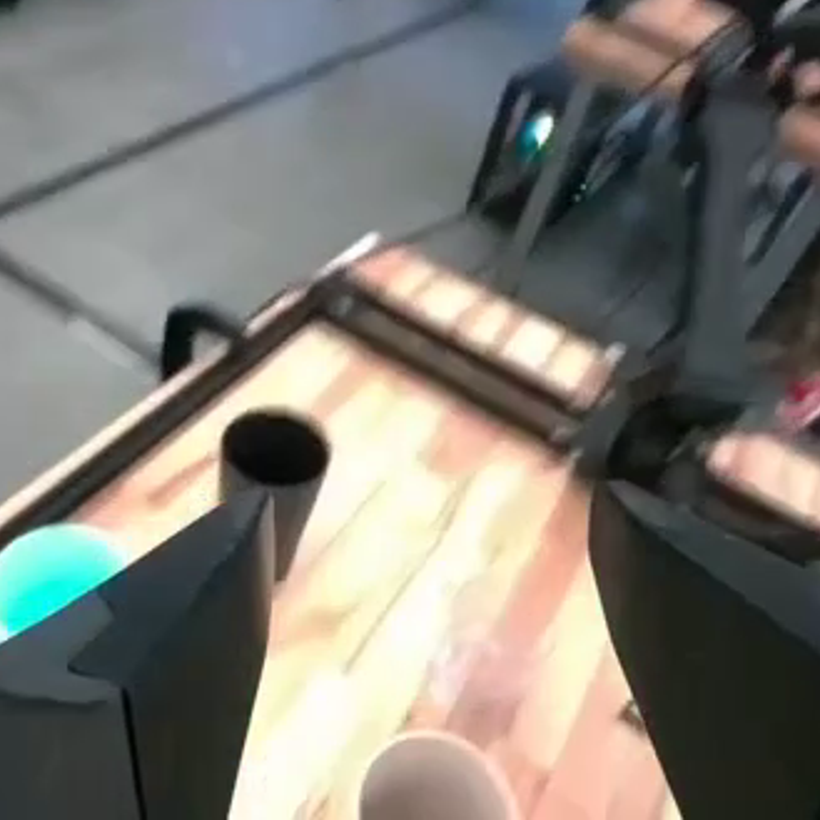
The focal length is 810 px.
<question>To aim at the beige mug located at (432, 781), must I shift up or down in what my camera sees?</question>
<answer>Down.</answer>
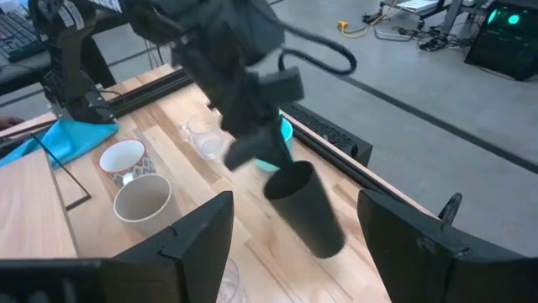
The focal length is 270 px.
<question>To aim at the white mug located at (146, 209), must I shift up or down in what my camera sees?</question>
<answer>Down.</answer>
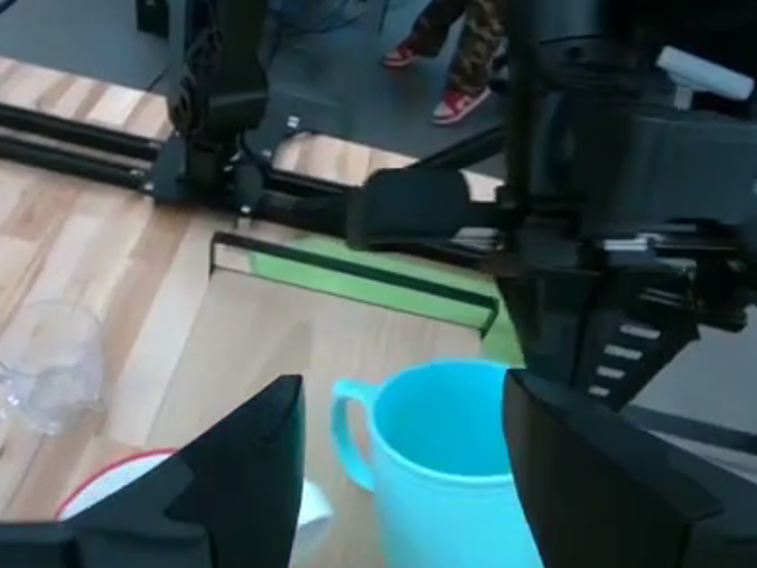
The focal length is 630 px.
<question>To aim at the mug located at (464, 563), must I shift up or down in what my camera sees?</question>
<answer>Down.</answer>
